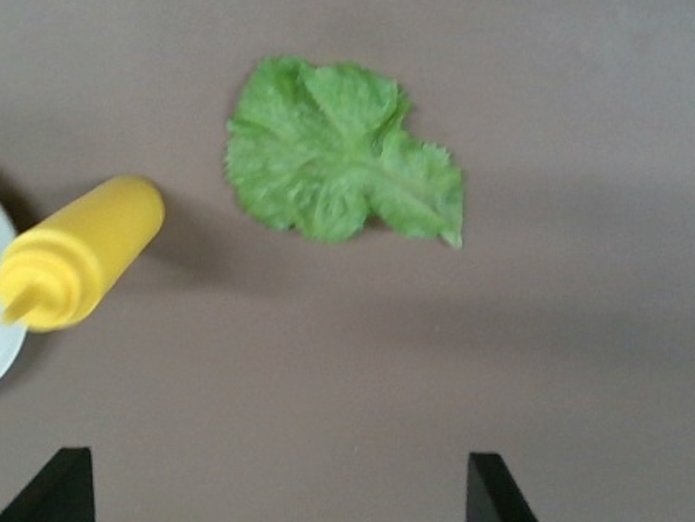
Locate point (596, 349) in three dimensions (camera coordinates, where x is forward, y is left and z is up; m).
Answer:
(0.460, -0.176, -0.062)

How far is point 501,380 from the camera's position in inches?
18.32

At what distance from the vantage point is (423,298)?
444mm

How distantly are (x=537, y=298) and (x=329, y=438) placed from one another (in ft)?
0.594

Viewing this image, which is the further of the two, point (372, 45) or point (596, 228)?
point (596, 228)

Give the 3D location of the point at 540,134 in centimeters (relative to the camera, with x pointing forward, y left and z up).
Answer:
(41.2, -12.4, 8.2)

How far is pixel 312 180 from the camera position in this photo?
401 millimetres

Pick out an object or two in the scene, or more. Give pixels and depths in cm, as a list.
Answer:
- lettuce leaf (340,157): 39.6 cm
- yellow squeeze bottle (76,251): 28.4 cm

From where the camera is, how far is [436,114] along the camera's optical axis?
406mm

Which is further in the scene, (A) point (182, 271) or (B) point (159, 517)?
(B) point (159, 517)

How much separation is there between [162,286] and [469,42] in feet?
0.846

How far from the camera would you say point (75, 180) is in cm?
41.2

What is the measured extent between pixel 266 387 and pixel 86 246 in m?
0.207

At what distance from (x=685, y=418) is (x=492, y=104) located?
276 mm

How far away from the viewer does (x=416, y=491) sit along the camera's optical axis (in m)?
0.492

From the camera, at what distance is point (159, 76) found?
1.289 ft

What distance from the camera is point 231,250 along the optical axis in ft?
1.410

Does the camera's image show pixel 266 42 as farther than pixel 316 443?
No
